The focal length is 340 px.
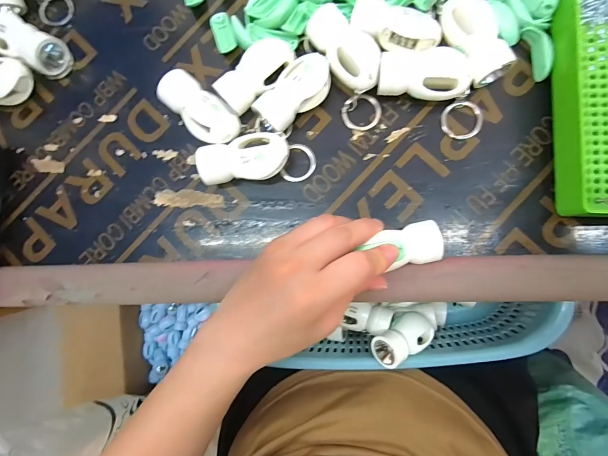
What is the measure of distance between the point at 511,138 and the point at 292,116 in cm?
16.9

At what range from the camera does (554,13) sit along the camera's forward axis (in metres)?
0.242

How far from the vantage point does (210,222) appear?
28.3 cm

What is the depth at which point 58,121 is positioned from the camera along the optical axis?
12.20 inches

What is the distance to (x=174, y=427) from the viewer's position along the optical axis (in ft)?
0.876

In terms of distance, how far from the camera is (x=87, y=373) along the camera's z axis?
861mm

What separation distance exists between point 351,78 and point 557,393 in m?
0.717

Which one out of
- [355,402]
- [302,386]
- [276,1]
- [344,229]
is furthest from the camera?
[302,386]

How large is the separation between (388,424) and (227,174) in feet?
0.816

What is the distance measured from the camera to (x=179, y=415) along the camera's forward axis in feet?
0.862

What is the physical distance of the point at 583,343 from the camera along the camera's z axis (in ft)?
2.130

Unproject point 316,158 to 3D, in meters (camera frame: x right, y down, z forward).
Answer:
(0.010, -0.056, 0.275)

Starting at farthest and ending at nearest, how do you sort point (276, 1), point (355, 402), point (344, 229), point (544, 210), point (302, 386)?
point (302, 386), point (355, 402), point (276, 1), point (544, 210), point (344, 229)

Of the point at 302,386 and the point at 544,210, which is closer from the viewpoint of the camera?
the point at 544,210

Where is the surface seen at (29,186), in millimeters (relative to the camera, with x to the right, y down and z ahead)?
(-238, -36, 307)

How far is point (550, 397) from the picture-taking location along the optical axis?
2.062 feet

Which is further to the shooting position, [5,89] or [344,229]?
[5,89]

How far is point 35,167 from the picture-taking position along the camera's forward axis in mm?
306

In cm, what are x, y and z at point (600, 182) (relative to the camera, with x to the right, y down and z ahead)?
(21.1, -3.2, 23.4)

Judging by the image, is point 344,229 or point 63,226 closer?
point 344,229

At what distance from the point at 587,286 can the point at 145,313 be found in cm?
92.2

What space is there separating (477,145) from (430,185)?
1.86 inches

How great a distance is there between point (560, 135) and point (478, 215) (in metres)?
0.076
